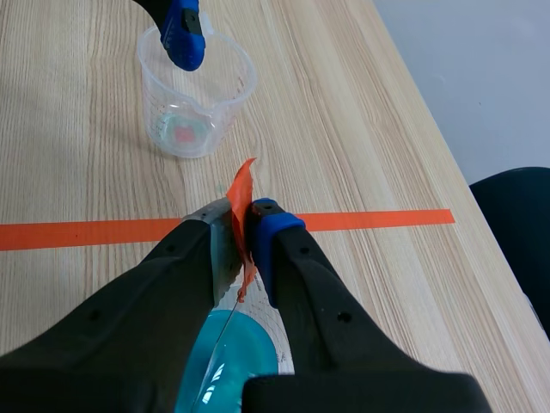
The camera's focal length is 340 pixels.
[request] what is distance of the surface at <315, 143> to the camera
Measure in cm.
[reply] 39.1 centimeters.
[request] Quick check: how far is the surface at <339, 314> from the surface at <518, 172>, in cm?
[reply] 53.5 centimeters.
[request] Depth check: which is nearer the camera, the surface at <339, 314> or the surface at <335, 146>?
[reply] The surface at <339, 314>.
[request] camera to the surface at <33, 81> distance pls
Measure in cm.
[reply] 29.8 centimeters.
[request] Depth of the surface at <278, 109> from the viewer, in cm?
[reply] 39.4 centimeters.
[request] Need depth of the surface at <518, 172> from the camera. Measure in cm.
[reply] 48.0 centimeters.
[request] depth of the surface at <395, 114>
Measure in cm.
[reply] 47.6 centimeters.
[request] Between the surface at <315, 143> and the surface at <33, 81>, what's the distance, in cm?
[reply] 28.2 centimeters.
